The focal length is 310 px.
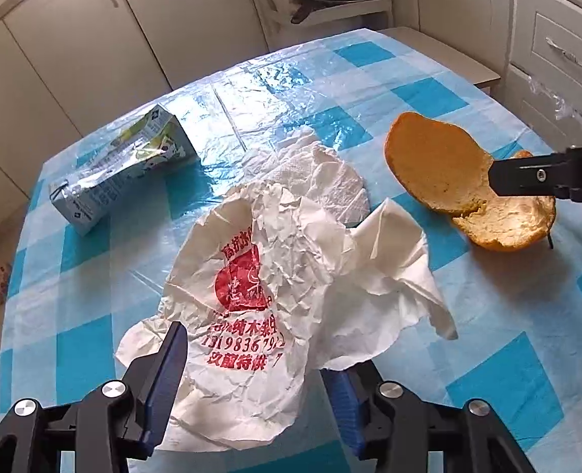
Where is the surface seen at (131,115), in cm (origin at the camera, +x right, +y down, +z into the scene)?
(-19.5, -15.5, 33.6)

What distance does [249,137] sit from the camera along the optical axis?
0.260m

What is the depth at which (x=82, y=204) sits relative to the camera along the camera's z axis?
0.195 m

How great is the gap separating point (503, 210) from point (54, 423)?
0.783 ft

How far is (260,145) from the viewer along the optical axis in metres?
0.250

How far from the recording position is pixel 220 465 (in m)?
0.120

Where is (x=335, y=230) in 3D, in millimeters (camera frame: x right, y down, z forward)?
(14, -2, 99)

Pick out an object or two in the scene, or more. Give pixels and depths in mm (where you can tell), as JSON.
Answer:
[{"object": "white tissue", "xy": [378, 275], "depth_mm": 93}, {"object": "squashed milk carton", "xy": [119, 174], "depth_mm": 207}, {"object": "crumpled white paper wrapper", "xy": [241, 306], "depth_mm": 129}, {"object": "checked table", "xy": [506, 377]}]

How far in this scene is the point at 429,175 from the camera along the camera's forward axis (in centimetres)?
18.7

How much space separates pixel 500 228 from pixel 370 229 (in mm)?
119

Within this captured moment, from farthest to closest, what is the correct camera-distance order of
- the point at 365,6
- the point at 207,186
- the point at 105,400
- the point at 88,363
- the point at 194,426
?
1. the point at 365,6
2. the point at 207,186
3. the point at 88,363
4. the point at 194,426
5. the point at 105,400

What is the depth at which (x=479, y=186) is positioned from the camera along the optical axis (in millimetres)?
183

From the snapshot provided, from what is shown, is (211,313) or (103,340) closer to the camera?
(211,313)

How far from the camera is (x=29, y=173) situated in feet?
2.855

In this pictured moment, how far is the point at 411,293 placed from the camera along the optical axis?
8.9 centimetres

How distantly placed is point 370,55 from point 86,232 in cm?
35.2

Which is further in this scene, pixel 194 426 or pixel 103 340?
pixel 103 340

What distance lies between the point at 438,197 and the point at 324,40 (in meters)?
0.290
